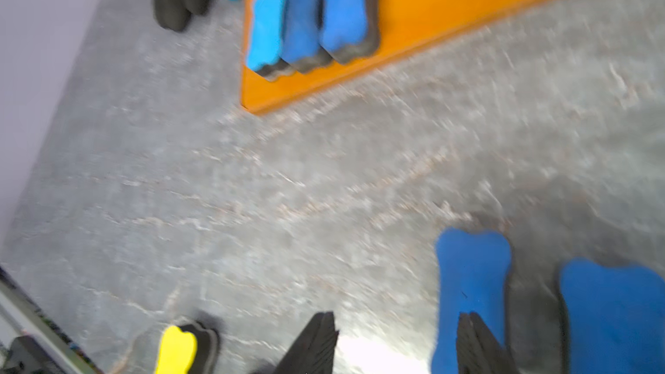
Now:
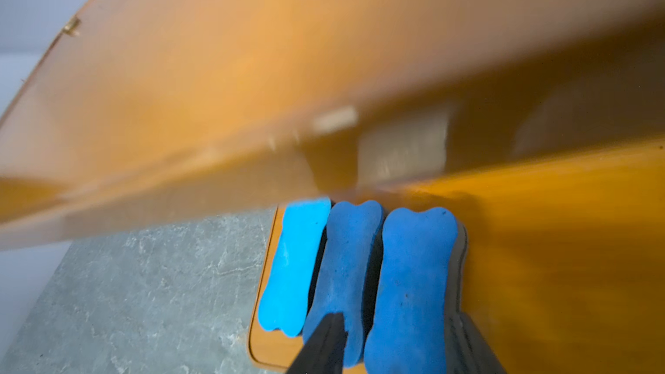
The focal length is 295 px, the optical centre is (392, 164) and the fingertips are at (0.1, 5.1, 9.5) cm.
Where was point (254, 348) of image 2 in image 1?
[248, 103]
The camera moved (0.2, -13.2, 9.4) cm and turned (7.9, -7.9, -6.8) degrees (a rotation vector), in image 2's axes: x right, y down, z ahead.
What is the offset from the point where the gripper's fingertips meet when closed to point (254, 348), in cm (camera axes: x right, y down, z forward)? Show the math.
In image 1: (248, 103)
Lens distortion: small, but non-square pixels can throw off triangulation
Depth by eye ≈ 19.2 cm
Right of the camera ≈ -9.0 cm
Down from the camera ≈ 11.2 cm
Offset = (right, down, depth) - fingertips = (-9.0, 11.2, 19.2) - (0.1, 5.1, 9.5) = (-9.1, 6.1, 9.7) cm
Would closing now pinch that exact spot? no
